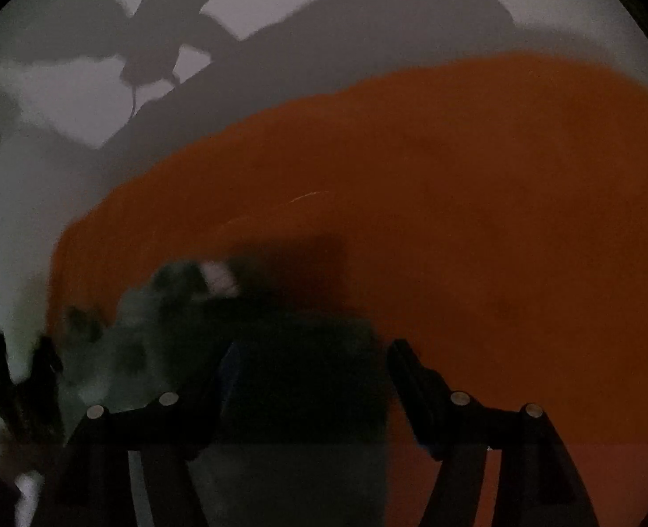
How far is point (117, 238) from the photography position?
34.1 centimetres

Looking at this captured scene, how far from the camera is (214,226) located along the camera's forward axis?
252mm

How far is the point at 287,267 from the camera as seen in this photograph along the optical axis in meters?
0.205

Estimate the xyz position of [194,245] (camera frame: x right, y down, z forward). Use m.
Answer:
(-0.129, -0.019, 0.251)

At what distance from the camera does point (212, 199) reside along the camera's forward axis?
269 mm

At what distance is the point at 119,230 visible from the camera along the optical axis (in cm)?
34.6

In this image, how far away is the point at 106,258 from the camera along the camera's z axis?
13.35 inches

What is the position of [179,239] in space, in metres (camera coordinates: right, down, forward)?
(-0.157, -0.027, 0.266)

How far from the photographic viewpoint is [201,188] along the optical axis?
28.4 centimetres

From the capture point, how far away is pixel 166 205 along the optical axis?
30.3cm

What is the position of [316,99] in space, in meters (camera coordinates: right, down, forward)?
(-0.007, -0.195, 0.281)

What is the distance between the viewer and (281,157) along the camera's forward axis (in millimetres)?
254

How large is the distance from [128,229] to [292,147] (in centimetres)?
28.2
